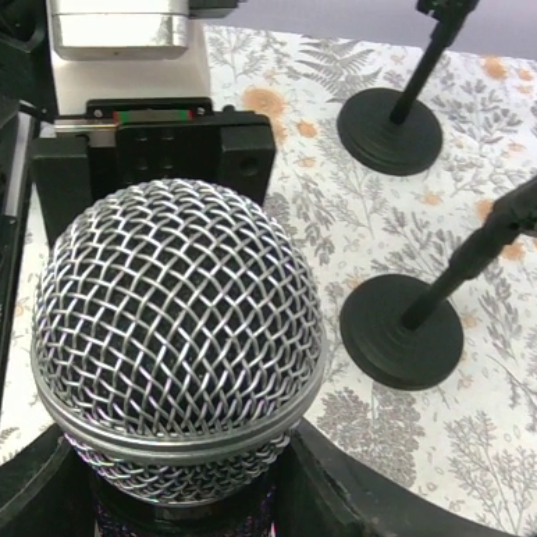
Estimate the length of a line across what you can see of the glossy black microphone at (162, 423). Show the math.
Physical size ≈ 3.8 cm
Edge pixels: (59, 423), (295, 423)
Size in the image = 295 − 59 = 236 px
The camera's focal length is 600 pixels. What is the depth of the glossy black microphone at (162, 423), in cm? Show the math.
Distance = focal length × physical size / size in the image = 600 × 3.8 / 236 = 9.7 cm
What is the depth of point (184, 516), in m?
0.11
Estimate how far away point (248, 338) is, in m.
0.09
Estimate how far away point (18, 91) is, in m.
0.33
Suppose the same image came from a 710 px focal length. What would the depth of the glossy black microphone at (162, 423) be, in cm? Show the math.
Distance = focal length × physical size / size in the image = 710 × 3.8 / 236 = 11.4 cm
